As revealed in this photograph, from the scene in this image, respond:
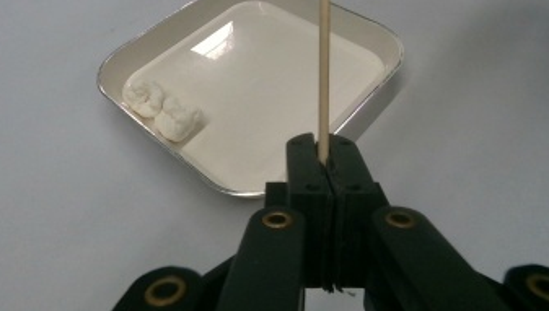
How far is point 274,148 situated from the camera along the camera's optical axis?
0.651 ft

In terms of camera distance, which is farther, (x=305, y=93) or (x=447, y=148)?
(x=305, y=93)

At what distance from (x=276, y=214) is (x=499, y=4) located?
0.279 m

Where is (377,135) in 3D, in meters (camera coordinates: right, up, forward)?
(0.059, 0.011, 0.200)

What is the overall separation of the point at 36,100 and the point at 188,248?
155 mm

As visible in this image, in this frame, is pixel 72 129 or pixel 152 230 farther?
pixel 72 129

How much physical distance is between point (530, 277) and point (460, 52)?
21.2cm

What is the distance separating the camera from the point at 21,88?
0.242 meters

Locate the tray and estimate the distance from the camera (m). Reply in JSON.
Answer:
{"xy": [377, 35], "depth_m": 0.227}

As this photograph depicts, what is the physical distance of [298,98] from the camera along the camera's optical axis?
218mm

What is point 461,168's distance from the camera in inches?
7.27

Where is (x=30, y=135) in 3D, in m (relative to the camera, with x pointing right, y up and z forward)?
(-0.150, 0.012, 0.218)

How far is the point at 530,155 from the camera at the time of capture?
18.6 cm

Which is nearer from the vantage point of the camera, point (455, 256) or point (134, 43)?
point (455, 256)

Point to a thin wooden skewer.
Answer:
(325, 46)

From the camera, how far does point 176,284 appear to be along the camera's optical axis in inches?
2.40

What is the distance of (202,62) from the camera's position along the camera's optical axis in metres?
0.241

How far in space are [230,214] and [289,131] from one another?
59mm

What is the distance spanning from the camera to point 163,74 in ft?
0.779
